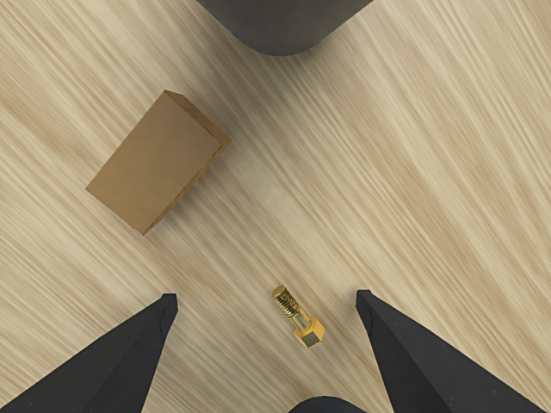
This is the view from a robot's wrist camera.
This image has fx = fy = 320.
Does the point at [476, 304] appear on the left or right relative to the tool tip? To line up with the point at [476, 304], the gripper must shift right.
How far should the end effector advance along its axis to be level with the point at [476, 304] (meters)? Along the tool axis, the point at [476, 304] sits beyond the tool tip by 0.006m.
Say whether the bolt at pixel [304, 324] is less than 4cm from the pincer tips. yes
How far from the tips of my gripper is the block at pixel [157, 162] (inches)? From the fingertips, the distance to the block at pixel [157, 162] comes to 3.2in.
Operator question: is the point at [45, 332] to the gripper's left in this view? yes
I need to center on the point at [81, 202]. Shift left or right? Measured against the claw, the point at [81, 202] lies left.
